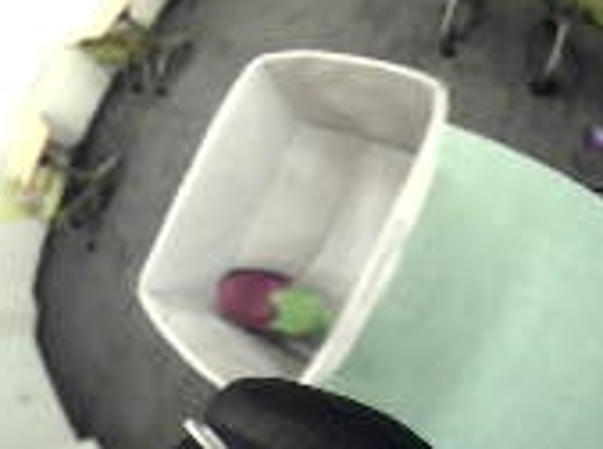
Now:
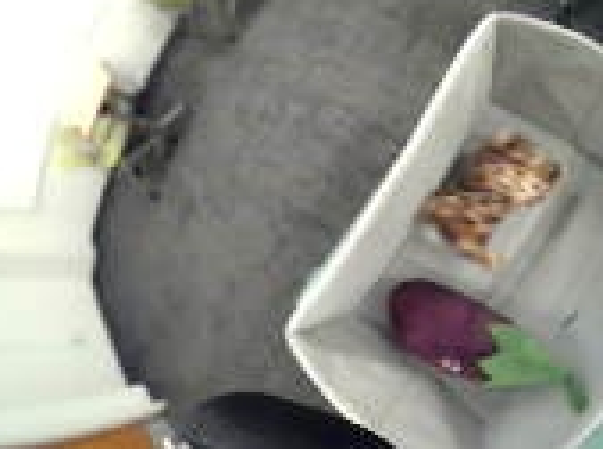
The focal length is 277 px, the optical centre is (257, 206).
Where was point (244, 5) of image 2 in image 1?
[173, 61]
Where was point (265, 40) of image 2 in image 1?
[190, 95]
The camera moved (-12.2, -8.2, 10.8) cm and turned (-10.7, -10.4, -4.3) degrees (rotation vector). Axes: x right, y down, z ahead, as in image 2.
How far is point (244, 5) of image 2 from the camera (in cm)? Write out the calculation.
Same point in image 1: (173, 61)
Lens distortion: too large to triangulate
Depth ≈ 170.7 cm
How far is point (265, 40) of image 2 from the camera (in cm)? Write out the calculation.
Same point in image 1: (190, 95)
Lens distortion: too large to triangulate
Depth ≈ 153.4 cm
